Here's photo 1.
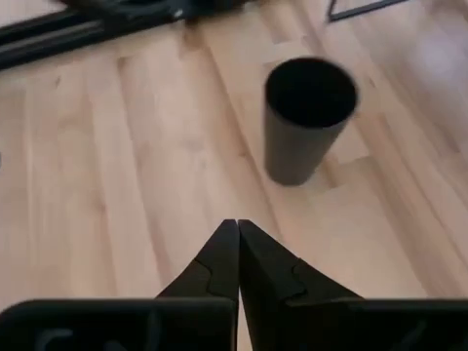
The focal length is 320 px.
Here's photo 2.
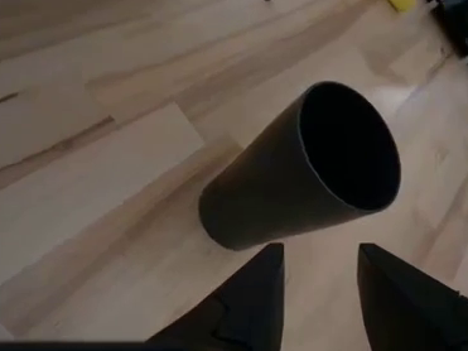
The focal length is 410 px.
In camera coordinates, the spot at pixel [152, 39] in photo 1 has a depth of 47.8 cm.
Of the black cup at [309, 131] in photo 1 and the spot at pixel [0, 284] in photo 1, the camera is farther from the spot at pixel [0, 284] in photo 1.
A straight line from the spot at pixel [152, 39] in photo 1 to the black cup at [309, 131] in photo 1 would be 34.1 cm long.
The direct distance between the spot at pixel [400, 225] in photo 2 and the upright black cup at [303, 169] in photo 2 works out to 27.2 cm.
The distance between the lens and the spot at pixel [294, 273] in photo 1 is 6.9 cm.
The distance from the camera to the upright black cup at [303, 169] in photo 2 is 19.8 cm.
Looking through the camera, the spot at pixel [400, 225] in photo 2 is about 42.1 cm away.
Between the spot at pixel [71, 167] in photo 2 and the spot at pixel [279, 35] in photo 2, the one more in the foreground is the spot at pixel [71, 167] in photo 2.
